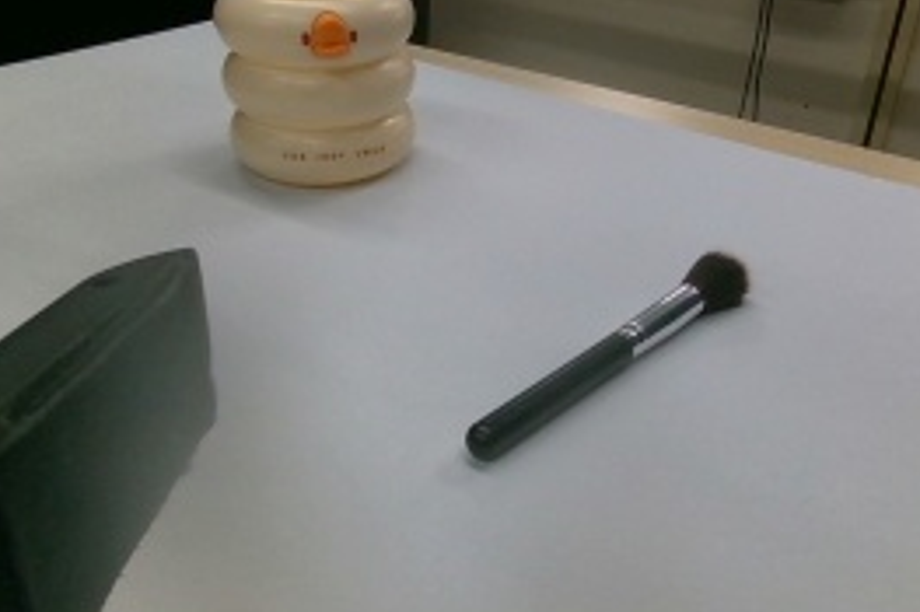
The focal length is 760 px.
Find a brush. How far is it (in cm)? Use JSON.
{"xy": [596, 361], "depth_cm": 26.8}
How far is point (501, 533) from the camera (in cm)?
21.4
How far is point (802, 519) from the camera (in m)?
0.220
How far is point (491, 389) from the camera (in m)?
0.268
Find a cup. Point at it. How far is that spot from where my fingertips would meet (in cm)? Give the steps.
Where the fingertips would meet: pixel (573, 267), depth ≈ 11.2 cm
Cup: pixel (313, 75), depth ≈ 37.3 cm
Forward = object depth − fingertip depth = 37.3 − 11.2 = 26.1 cm
Right of the fingertips ≈ -10.7 cm
Down from the fingertips ≈ -7.9 cm
Total distance = √(forward² + right² + down²) = √(26.1² + (-10.7)² + (-7.9)²) = 29.3 cm
